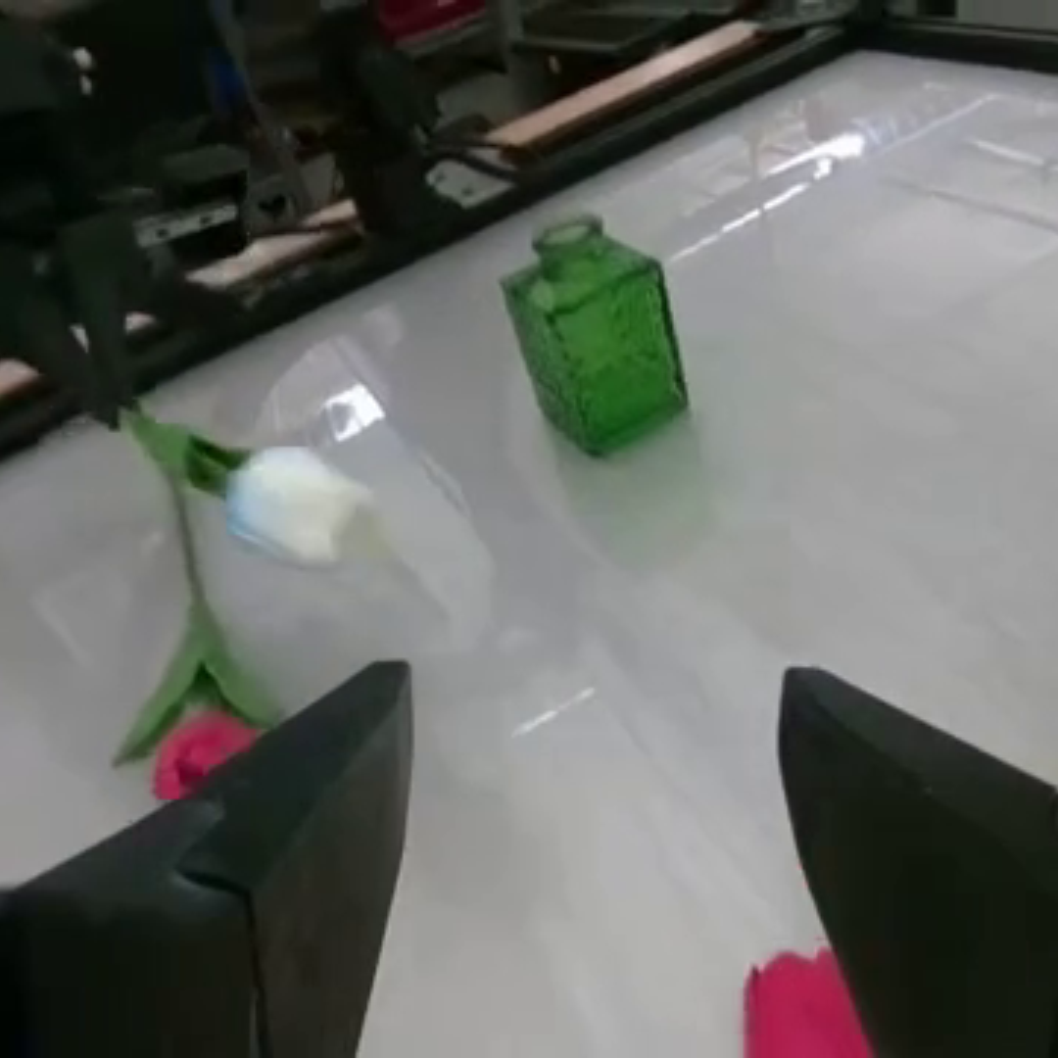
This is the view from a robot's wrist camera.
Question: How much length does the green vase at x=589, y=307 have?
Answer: Roughly 95 millimetres

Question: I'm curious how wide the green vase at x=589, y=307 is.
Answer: Roughly 65 millimetres

